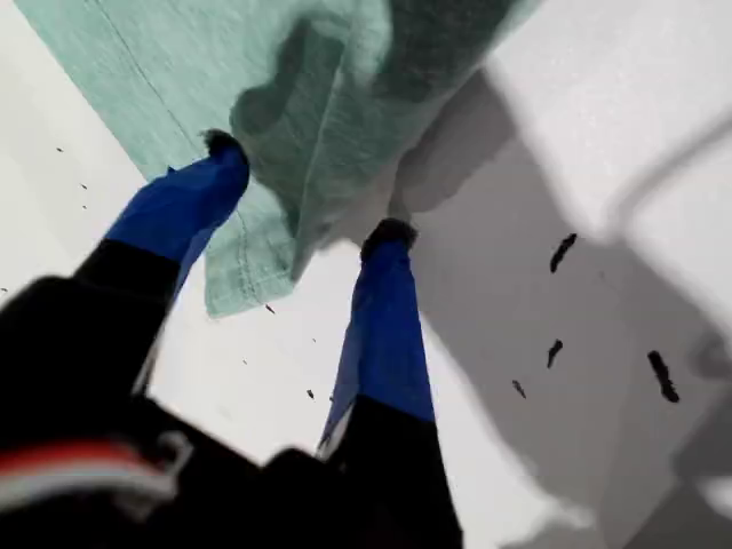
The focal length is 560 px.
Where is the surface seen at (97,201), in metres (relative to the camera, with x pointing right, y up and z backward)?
(-0.096, 0.026, -0.206)

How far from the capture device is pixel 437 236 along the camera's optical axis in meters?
0.15

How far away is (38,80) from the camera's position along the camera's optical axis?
0.18 metres

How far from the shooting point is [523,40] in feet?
0.37

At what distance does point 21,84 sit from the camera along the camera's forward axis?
186 mm

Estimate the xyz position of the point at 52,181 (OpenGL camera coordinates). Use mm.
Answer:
(-115, 35, -209)

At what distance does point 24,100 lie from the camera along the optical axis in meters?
0.19

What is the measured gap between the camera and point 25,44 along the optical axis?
6.88 inches

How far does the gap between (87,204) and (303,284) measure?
0.09 meters

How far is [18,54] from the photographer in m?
0.18

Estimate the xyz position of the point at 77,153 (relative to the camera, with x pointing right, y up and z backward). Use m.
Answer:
(-0.098, 0.042, -0.195)

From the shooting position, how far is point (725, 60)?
10.0 centimetres

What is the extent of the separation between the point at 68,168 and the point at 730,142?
0.20 metres

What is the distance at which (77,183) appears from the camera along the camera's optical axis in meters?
0.20

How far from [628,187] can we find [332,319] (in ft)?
0.32
